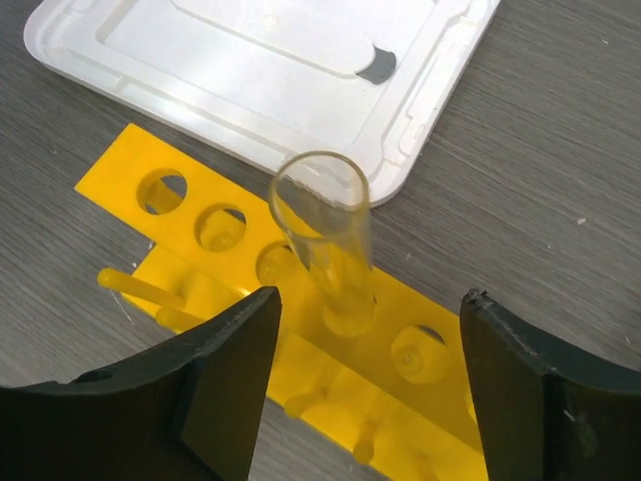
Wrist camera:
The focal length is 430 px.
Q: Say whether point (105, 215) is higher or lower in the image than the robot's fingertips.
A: higher
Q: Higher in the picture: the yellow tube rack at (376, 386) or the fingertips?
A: the fingertips
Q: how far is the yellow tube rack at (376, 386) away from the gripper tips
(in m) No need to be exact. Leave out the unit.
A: 0.04
